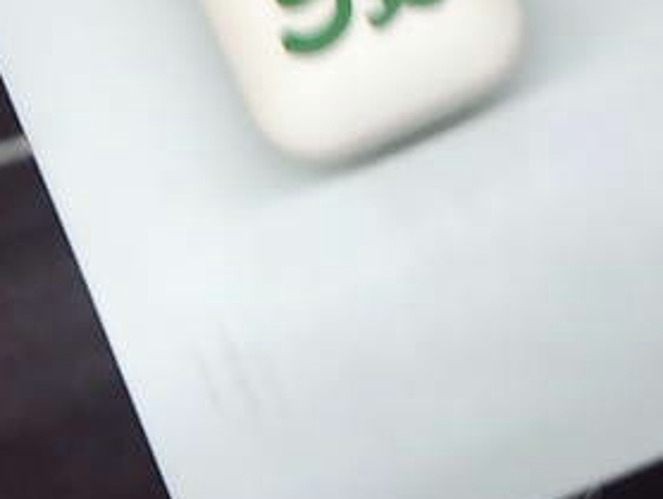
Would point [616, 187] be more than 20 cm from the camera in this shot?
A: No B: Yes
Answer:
B
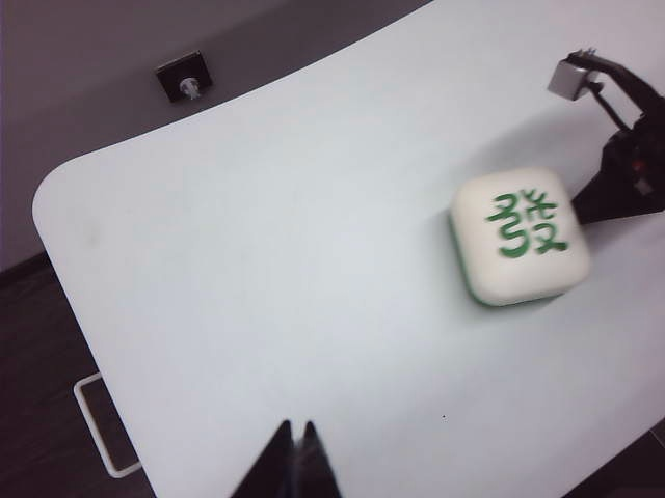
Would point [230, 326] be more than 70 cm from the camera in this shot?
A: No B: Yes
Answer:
A
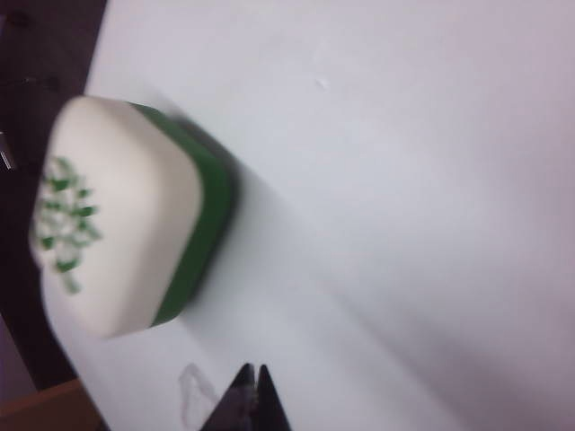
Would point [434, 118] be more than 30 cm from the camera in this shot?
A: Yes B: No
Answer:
B
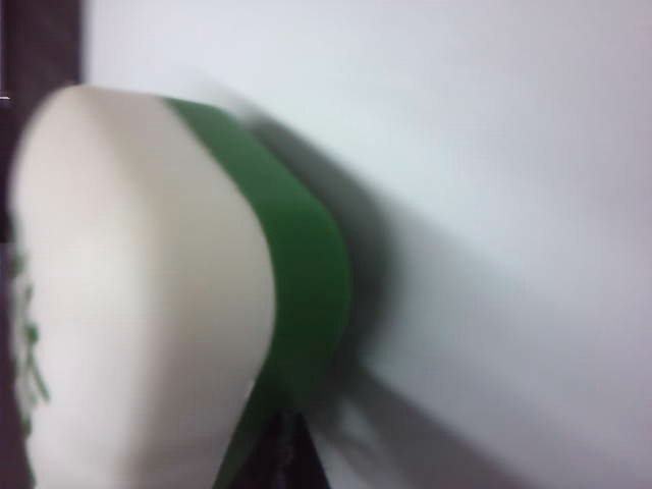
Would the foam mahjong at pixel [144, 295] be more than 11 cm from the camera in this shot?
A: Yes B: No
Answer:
B
